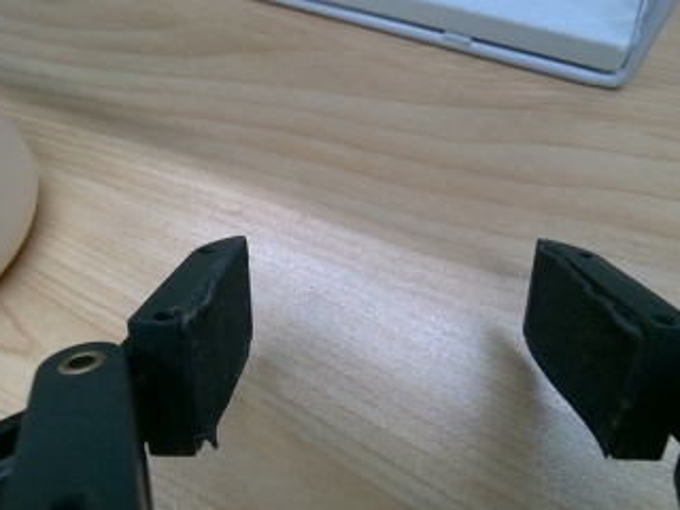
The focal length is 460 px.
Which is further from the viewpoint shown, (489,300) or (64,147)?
(64,147)

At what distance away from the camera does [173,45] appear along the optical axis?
0.178 meters

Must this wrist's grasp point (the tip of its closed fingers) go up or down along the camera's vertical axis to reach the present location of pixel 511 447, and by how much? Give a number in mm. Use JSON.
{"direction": "down", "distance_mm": 35}

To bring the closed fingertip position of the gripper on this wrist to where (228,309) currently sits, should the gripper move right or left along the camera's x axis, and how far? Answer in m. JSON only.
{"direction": "left", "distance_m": 0.032}

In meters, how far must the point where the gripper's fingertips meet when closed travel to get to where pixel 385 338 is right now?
0.014

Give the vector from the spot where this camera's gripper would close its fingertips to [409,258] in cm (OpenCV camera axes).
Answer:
(0.7, -0.6, 1.2)

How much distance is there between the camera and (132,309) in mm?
120

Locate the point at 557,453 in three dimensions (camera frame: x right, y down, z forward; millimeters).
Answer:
(47, 43, 97)

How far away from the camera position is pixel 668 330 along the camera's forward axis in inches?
2.41

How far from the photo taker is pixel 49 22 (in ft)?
0.622

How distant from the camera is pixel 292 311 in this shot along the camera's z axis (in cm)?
11.8

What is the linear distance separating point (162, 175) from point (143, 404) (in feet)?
0.310

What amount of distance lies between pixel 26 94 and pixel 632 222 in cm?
20.4

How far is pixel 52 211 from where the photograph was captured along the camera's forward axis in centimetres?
13.8

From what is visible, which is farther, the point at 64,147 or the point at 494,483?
the point at 64,147

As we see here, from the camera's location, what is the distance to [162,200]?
0.138m

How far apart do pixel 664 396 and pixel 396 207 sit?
83mm

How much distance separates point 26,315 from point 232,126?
0.265 ft

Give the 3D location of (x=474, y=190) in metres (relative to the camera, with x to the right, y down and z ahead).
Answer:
(0.040, -0.019, 0.135)

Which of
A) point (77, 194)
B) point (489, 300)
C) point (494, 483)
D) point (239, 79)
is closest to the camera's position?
point (494, 483)

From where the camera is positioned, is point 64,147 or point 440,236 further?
point 64,147

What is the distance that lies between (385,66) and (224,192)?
76mm

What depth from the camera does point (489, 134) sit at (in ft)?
0.482

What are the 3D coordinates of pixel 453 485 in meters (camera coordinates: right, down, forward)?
(0.024, 0.048, 0.095)

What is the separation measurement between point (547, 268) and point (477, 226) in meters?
0.043

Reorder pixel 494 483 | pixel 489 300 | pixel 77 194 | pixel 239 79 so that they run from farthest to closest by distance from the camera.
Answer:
pixel 239 79 → pixel 77 194 → pixel 489 300 → pixel 494 483

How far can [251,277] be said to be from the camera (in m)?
0.123
